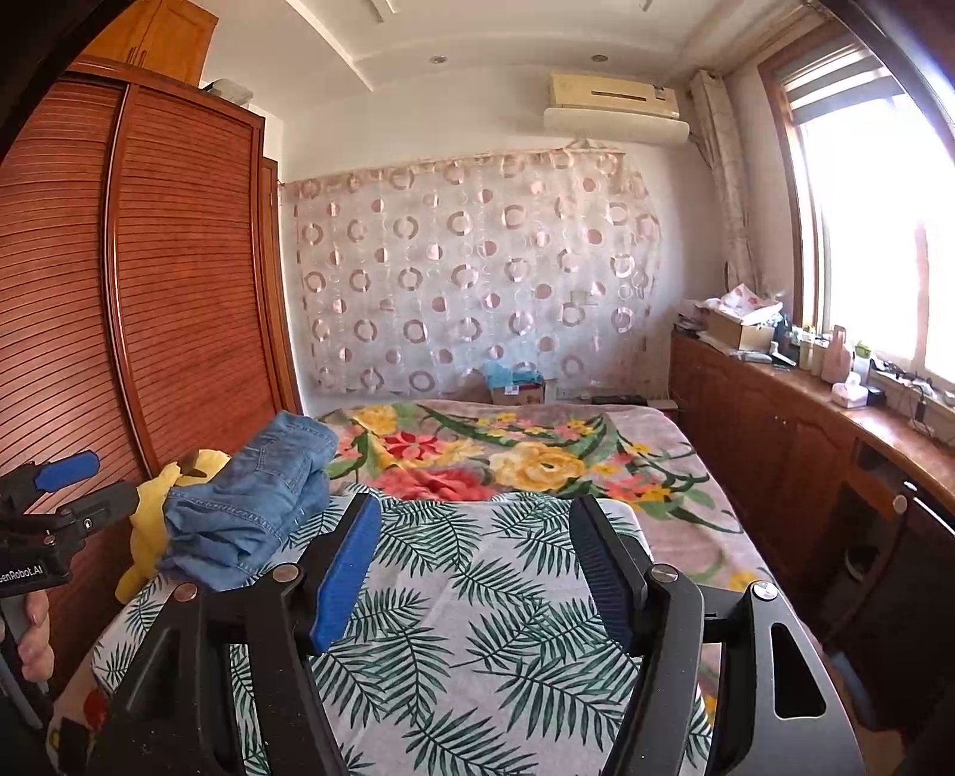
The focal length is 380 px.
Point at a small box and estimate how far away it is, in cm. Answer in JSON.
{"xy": [731, 332], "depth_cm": 145.2}
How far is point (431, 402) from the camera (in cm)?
155.1
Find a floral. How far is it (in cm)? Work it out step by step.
Position in the image: (535, 467)
Edges: (489, 459), (582, 473)
Apparent span = √((582 - 489)² + (473 - 459)²) = 94 px
Real span ≈ 27.5 cm
Depth = focal length · real span / apparent span = 380 · 27.5 / 94 = 111.2 cm
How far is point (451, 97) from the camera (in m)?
1.702
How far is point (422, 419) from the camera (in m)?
1.394
